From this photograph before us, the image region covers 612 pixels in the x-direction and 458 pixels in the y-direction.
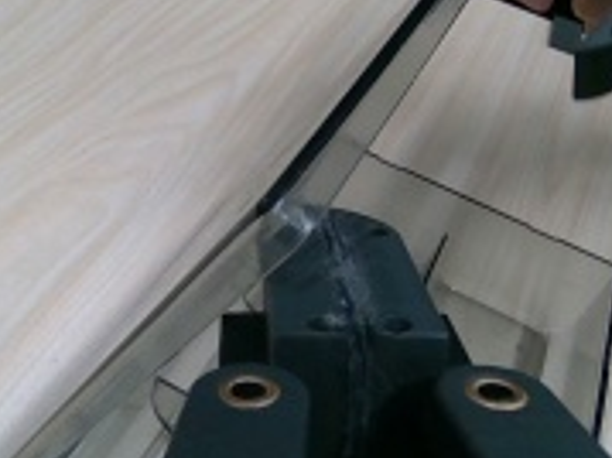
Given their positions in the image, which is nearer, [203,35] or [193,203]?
[193,203]

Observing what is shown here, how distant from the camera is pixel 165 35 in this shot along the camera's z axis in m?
0.400

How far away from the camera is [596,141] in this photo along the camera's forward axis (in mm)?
424

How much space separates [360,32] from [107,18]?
151 millimetres

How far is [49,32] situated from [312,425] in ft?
1.143

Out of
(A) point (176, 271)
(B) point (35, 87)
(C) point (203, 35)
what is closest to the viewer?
(A) point (176, 271)

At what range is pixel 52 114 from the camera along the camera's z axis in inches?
13.07

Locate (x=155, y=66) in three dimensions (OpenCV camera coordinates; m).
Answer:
(-0.078, -0.083, 0.377)

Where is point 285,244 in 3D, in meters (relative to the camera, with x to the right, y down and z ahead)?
(-0.003, 0.002, 0.097)

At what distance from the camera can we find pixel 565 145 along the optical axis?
0.414 meters

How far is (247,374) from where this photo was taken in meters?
0.075

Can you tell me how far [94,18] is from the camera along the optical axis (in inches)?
15.54

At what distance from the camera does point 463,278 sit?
0.992 ft

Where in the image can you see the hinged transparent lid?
(340, 152)

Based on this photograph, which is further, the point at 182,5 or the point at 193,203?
the point at 182,5

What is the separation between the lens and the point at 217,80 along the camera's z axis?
1.251 ft

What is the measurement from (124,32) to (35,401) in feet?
0.748
